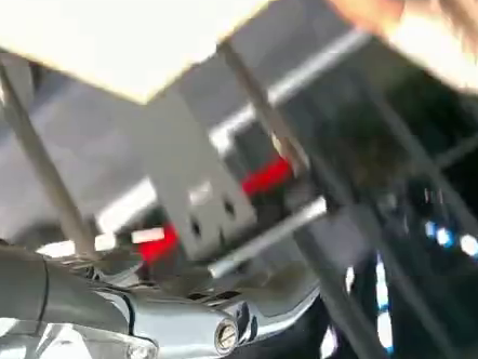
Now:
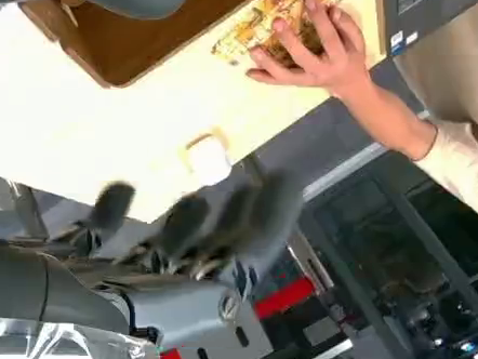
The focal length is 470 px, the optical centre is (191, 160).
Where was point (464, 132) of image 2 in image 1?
[431, 4]
